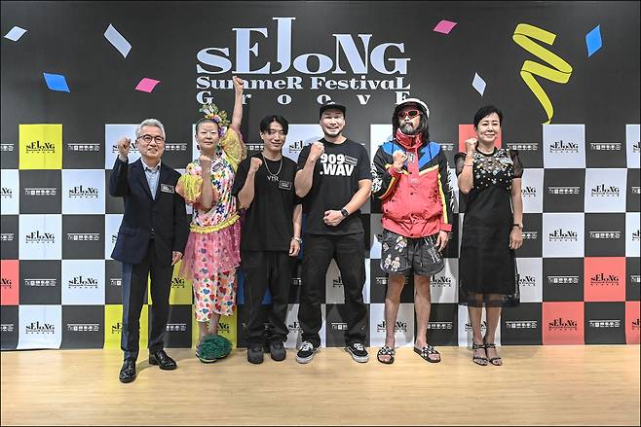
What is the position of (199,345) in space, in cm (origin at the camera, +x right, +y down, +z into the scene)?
(-76, 83, 282)

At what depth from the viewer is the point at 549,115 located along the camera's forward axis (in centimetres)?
314

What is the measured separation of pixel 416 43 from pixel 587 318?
2.28 meters

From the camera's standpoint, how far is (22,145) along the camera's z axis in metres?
3.10

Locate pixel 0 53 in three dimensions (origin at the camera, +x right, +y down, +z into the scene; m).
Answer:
(-2.20, -1.10, 3.08)

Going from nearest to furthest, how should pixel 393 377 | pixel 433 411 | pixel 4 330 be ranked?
pixel 433 411 < pixel 393 377 < pixel 4 330

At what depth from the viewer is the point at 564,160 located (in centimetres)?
315

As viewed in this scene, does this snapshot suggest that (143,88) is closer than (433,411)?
No

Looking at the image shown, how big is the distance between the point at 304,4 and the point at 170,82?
42.1 inches

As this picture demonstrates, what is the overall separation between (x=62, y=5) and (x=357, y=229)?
2538mm

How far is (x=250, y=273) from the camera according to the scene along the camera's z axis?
9.08 ft

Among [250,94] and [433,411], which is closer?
[433,411]

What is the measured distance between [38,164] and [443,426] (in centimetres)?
302

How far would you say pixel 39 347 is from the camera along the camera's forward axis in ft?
10.1

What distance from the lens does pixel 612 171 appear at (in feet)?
10.3

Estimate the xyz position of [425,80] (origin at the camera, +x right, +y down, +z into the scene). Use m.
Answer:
(0.73, -0.93, 3.13)

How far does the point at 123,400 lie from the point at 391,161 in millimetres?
2026

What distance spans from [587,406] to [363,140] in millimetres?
2009

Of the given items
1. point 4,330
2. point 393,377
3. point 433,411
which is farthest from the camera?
point 4,330

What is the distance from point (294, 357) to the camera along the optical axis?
2889mm

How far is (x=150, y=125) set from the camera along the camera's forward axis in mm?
2547

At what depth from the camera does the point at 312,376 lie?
2.58 meters
